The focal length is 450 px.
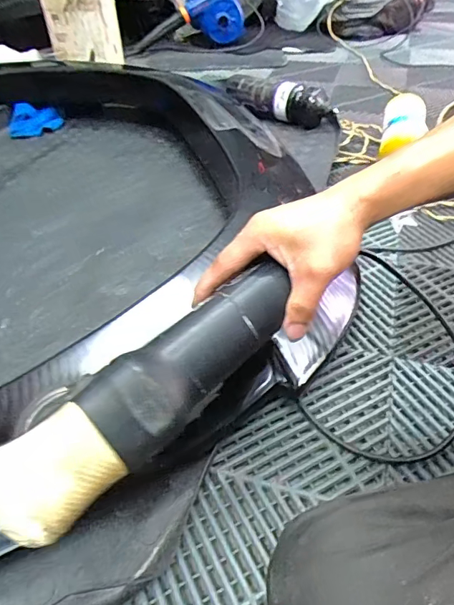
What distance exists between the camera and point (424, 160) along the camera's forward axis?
1.131 ft

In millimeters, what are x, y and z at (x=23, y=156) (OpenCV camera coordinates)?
(-427, -307, 971)

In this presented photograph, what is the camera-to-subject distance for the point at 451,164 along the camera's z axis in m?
0.34

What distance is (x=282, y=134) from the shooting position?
3.160 feet

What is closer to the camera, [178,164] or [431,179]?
[431,179]

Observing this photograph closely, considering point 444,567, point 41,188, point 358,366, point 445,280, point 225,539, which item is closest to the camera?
point 444,567

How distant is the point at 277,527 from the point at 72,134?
94.8cm

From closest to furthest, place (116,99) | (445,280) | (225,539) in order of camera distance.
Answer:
1. (225,539)
2. (445,280)
3. (116,99)

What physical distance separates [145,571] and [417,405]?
0.33 metres

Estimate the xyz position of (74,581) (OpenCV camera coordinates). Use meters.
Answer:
(-0.127, 0.232, 0.381)

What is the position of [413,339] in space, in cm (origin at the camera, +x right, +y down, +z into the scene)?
(23.9, 4.7, 57.6)

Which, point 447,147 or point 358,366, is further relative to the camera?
point 358,366

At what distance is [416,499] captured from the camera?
1.032 ft

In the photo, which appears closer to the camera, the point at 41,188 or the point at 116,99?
the point at 41,188

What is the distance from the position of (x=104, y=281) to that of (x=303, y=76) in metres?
0.98

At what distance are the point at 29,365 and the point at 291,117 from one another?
29.81 inches

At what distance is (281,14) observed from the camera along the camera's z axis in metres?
1.54

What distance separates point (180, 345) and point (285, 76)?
48.60 inches

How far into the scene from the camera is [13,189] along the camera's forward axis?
0.86 meters

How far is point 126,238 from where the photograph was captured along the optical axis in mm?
740

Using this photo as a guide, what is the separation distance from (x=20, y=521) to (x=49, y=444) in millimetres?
43

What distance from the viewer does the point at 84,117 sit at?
3.576 ft

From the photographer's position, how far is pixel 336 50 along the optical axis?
1444 millimetres
